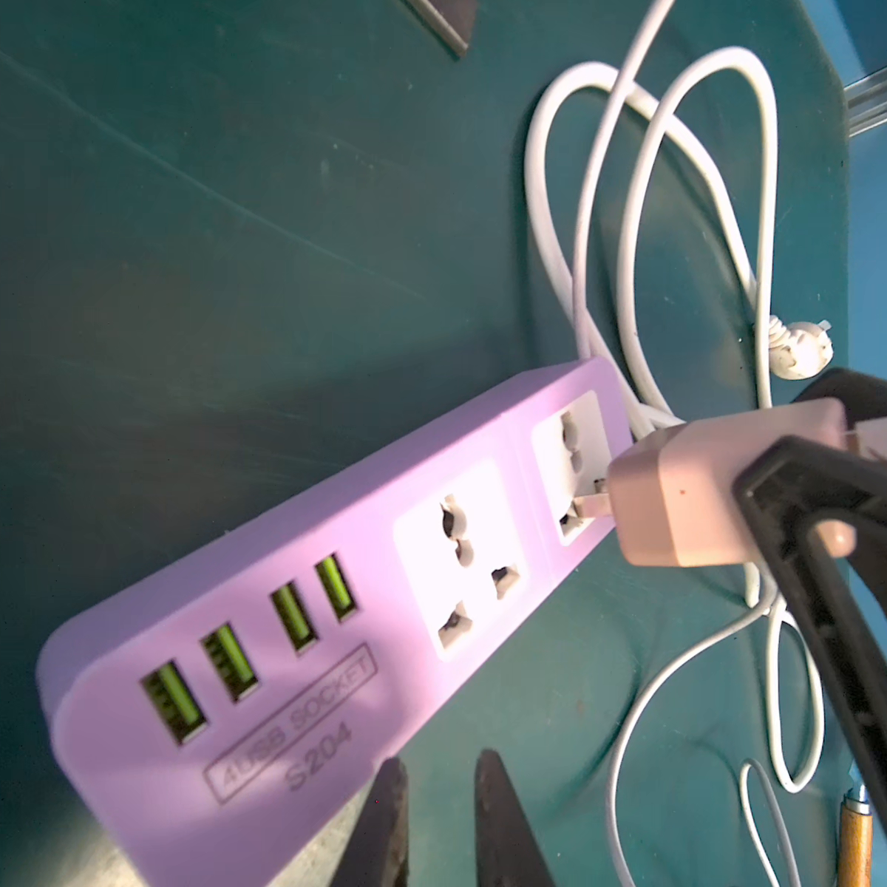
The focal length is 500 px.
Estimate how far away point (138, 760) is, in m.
0.073
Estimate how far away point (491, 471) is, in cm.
12.1
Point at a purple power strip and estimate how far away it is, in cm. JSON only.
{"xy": [211, 780], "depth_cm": 7.9}
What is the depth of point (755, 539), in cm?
10.0
